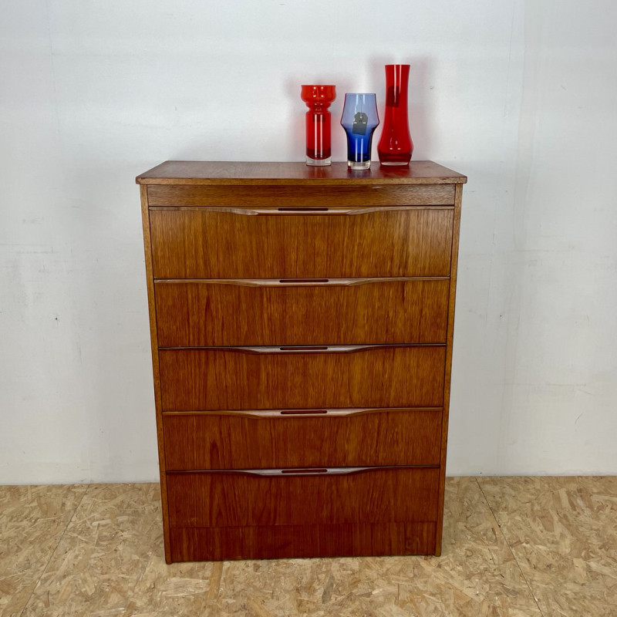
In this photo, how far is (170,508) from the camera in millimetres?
2031

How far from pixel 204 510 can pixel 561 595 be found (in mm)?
1091

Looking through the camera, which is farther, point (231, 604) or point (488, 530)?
point (488, 530)

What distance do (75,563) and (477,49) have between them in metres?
2.11

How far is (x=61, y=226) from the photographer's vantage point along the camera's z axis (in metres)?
2.30

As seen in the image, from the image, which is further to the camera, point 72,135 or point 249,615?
point 72,135

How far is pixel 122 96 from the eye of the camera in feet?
7.20

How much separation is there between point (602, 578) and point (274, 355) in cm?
120

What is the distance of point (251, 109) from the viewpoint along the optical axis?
7.29ft

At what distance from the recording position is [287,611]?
1871 mm

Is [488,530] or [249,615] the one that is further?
[488,530]

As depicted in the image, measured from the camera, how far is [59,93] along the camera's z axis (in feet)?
7.15

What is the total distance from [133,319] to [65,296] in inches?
9.8

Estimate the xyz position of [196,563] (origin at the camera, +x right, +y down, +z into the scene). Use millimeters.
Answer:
(-354, 805, 2078)

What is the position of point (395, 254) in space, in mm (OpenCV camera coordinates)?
(245, -154, 1859)

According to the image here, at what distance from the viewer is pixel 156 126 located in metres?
2.22

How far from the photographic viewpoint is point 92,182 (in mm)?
2260

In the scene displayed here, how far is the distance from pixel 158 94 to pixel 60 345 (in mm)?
966

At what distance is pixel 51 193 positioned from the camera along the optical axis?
7.44ft

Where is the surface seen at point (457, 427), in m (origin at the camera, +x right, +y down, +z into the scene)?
(0.58, 0.46, 2.55)

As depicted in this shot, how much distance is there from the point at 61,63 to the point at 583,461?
2395 mm
